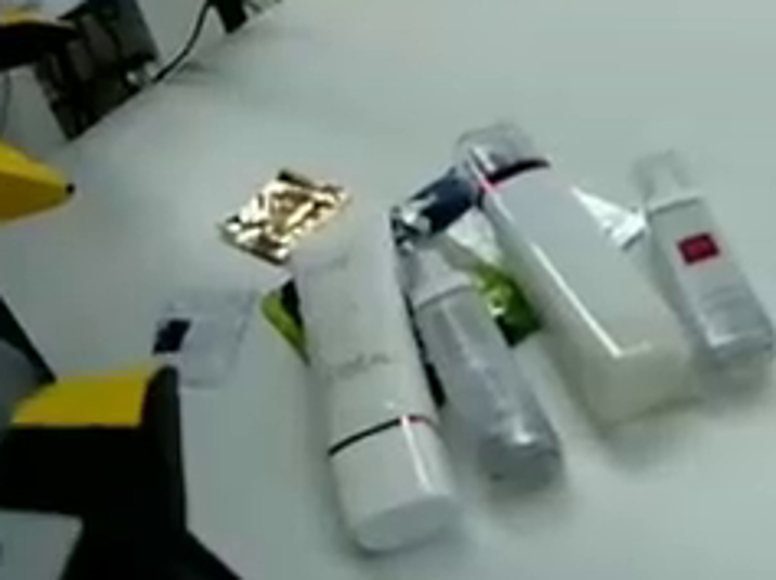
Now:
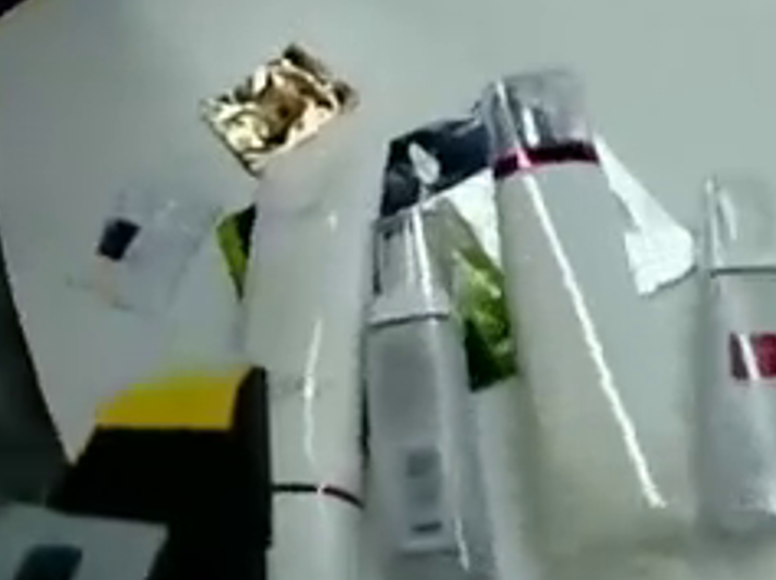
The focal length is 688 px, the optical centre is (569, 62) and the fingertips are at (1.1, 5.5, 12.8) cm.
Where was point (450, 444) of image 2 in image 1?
[498, 358]
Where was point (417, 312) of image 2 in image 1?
[446, 290]
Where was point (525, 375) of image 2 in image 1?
[545, 324]
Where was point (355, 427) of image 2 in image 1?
[421, 373]
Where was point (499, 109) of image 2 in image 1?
[467, 164]
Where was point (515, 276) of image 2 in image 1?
[514, 264]
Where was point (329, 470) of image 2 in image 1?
[407, 407]
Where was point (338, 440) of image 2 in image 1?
[410, 385]
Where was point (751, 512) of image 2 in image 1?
[729, 343]
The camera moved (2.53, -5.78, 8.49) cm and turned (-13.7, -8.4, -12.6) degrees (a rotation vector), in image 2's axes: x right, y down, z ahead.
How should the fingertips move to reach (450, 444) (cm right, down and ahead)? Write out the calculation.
Match in image 1: (498, 358)
Lens distortion: too large to triangulate
Estimated depth: about 16.2 cm
Right of the camera: about -3.2 cm
Down from the camera: about 10.2 cm
Offset = (right, down, depth) - fingertips = (-3.2, 10.2, 16.2) - (1.1, 5.5, 12.8) = (-4.3, 4.7, 3.4) cm
Would closing now pinch that exact spot? no
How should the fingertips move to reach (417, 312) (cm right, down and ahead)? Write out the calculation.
Match in image 1: (446, 290)
Lens distortion: large, but it has little effect on this depth
With the camera's turn undone = (446, 290) rotated by (13.7, 8.4, 12.6) degrees = (525, 97)
Disparity in y = 97 - 312 = -215 px
Pixels from centre = 97 - 62 = 35 px
Depth = (focal length * move down - pixels from centre * move ahead) / disparity = (688 * (-5.78) - 35 * 8.49) / (-215) = (-3976.64 - 297.15) / (-215) = -4273.79 / (-215) = 19.9 cm
Right of the camera: about -4.7 cm
Down from the camera: about 7.7 cm
Offset = (right, down, depth) - fingertips = (-4.7, 7.7, 19.9) - (1.1, 5.5, 12.8) = (-5.8, 2.2, 7.1) cm
Would closing now pinch that exact spot? no
